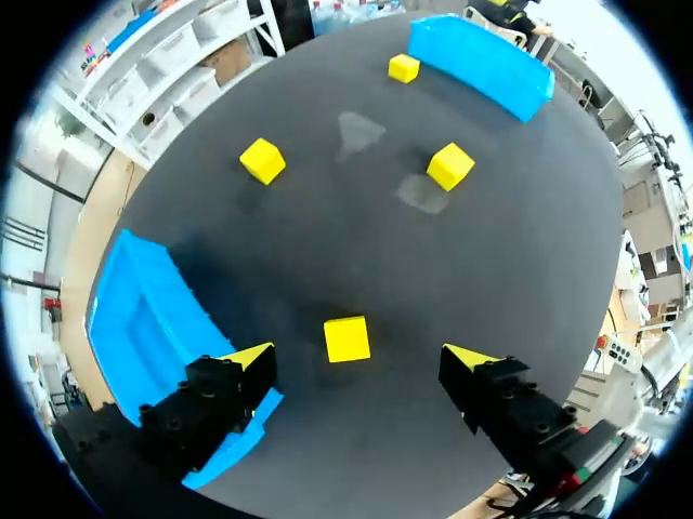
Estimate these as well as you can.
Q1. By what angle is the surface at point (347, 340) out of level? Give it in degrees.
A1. 1°

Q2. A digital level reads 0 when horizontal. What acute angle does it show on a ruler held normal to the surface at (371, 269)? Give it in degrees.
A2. 90°

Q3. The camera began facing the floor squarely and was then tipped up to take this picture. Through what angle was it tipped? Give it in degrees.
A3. 11°

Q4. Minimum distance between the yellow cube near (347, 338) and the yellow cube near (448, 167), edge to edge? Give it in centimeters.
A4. 14.1 cm

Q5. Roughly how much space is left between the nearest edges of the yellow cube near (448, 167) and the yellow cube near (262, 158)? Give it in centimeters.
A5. 14.2 cm

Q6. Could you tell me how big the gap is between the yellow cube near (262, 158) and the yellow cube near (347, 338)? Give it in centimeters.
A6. 14.4 cm

